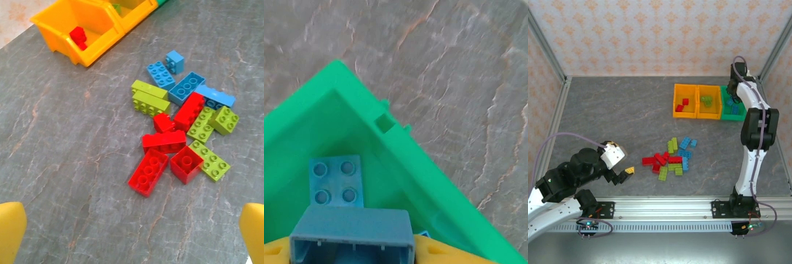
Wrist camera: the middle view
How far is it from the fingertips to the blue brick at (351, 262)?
approximately 0.8 in
